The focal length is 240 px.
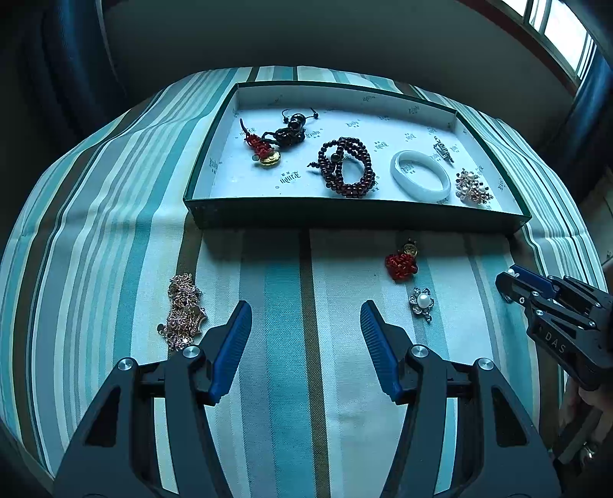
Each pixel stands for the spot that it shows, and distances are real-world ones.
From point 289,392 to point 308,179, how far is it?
16.7 centimetres

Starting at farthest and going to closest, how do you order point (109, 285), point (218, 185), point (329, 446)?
point (218, 185), point (109, 285), point (329, 446)

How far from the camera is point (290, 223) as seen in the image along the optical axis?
170 millimetres

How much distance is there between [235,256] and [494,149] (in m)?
0.449

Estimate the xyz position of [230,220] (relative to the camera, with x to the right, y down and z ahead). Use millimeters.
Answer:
(-54, -19, 162)

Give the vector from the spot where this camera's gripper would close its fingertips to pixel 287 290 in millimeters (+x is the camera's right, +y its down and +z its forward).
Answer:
(-12, -7, 22)

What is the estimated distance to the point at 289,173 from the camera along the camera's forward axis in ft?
0.666

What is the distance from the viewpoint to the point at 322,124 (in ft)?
0.824

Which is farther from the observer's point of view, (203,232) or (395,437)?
(203,232)

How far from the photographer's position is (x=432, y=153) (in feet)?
0.809

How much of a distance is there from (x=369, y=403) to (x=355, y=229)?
126mm

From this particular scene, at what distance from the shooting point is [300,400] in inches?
4.66

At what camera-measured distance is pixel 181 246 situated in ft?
0.533

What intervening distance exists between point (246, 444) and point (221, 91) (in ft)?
1.555

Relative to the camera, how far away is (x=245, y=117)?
251mm

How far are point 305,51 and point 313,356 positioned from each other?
2.492 ft

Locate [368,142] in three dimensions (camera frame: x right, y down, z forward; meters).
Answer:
(0.070, -0.118, 0.239)

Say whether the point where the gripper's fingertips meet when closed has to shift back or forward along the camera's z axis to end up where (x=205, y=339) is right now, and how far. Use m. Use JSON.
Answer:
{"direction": "back", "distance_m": 0.048}

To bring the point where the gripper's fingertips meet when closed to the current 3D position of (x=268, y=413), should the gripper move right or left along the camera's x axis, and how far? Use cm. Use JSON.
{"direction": "left", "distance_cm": 2.2}

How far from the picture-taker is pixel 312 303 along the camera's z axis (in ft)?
0.489

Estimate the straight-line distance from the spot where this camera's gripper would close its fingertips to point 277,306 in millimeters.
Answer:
24

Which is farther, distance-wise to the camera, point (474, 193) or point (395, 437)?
point (474, 193)

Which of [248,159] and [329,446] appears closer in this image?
[329,446]

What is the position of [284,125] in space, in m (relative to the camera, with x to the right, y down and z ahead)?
(-0.024, -0.140, 0.245)

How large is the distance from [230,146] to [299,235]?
130 millimetres

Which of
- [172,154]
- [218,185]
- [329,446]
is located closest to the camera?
[329,446]

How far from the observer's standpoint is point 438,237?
0.183 meters
